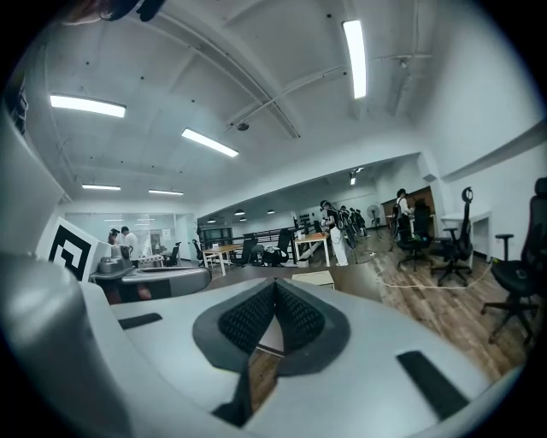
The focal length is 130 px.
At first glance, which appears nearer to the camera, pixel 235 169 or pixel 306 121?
pixel 306 121

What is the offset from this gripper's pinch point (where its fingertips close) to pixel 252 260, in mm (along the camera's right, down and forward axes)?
(-546, 995, 2853)

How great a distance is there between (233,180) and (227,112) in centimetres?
228.2

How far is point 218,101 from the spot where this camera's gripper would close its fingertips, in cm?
296.0

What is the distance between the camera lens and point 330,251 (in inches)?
156.60

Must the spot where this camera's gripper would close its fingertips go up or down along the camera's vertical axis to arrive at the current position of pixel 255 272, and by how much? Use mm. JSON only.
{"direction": "down", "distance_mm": 461}

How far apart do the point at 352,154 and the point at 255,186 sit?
2667 millimetres

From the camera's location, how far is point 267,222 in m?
5.798

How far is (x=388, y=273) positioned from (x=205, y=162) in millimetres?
5346

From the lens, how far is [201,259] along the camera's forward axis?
440.7cm

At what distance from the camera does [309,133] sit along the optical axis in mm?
2832

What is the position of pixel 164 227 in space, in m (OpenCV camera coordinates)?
(-4.491, 0.461, 4.250)

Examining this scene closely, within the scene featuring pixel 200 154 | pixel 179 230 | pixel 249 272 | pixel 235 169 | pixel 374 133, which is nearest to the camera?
pixel 249 272

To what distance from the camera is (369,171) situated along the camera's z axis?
4.211m

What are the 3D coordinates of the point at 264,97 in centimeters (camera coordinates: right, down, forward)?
(-20.6, -217.6, 186.6)

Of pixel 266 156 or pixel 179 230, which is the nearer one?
pixel 266 156

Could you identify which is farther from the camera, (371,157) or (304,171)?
(304,171)

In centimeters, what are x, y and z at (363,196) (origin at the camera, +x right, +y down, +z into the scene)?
(340.7, -78.5, 441.0)

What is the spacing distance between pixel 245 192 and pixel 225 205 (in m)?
1.086

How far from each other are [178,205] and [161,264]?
2.585 metres

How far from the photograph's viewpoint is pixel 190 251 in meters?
5.167

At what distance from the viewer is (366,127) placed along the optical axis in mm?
2156

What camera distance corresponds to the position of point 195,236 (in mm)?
5143

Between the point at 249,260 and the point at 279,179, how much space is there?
7.152 ft

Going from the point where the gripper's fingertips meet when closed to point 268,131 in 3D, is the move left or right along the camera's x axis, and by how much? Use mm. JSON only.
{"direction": "left", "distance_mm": 166}

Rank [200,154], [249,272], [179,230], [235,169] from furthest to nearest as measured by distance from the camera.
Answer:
[179,230]
[235,169]
[200,154]
[249,272]

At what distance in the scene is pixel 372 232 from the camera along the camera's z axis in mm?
4400
